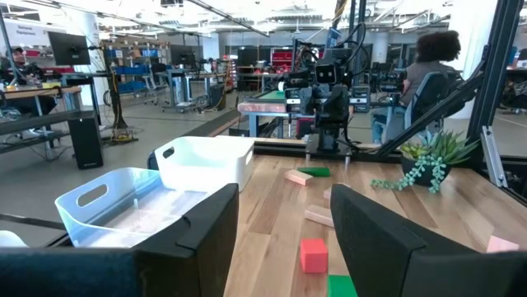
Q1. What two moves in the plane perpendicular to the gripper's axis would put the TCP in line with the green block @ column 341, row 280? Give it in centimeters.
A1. 8 centimeters to the right, then 19 centimeters down.

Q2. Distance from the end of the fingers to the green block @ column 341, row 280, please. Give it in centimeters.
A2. About 24 centimeters.

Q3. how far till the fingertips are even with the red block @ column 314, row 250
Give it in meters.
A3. About 0.18 meters.

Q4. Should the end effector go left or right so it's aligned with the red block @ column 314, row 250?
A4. Right.

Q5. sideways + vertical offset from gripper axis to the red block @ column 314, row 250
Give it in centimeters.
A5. 5 centimeters to the right, then 18 centimeters down.

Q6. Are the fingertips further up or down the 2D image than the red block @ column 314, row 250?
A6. Up.

